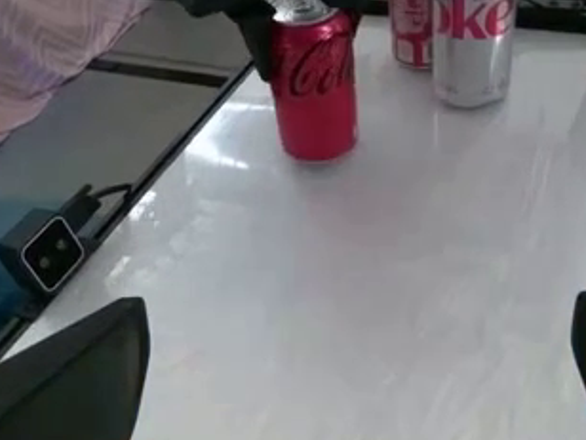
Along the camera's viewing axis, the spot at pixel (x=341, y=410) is 0.363 meters out.
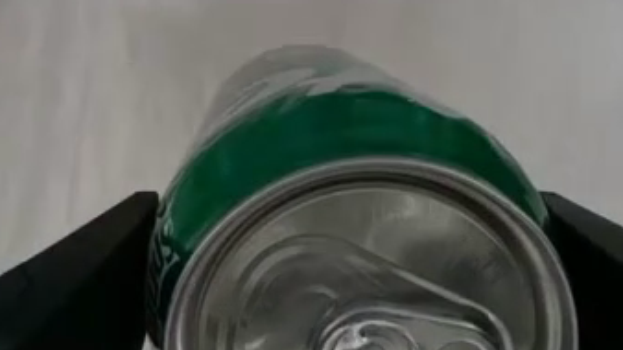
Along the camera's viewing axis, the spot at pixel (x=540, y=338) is 0.078 meters out.
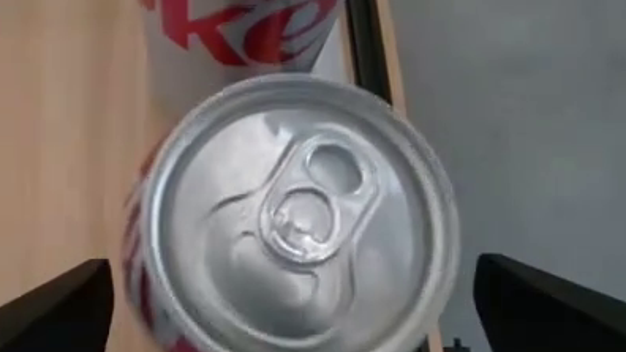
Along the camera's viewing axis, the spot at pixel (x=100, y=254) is 0.198 meters out.
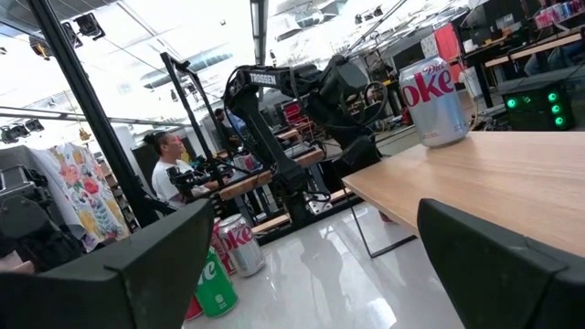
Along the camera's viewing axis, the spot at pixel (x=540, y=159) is 0.276 meters out.
